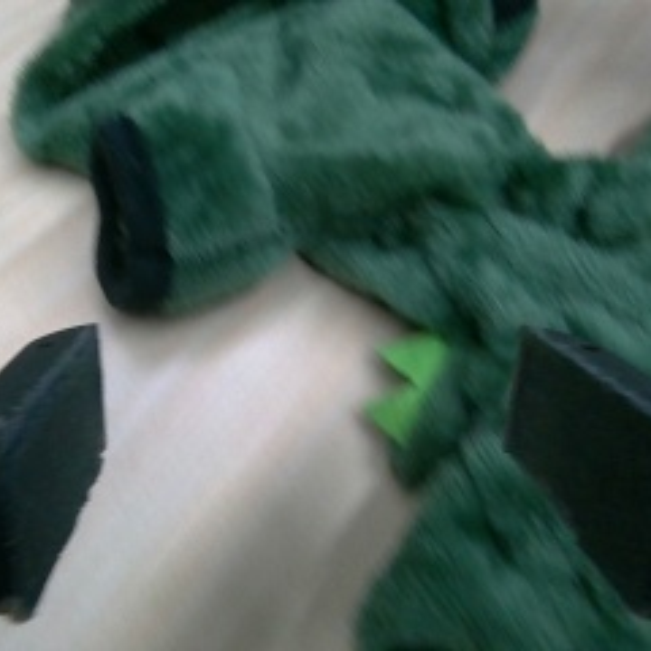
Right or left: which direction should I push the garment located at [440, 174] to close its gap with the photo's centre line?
Left.
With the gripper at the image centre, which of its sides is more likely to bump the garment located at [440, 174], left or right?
Right.
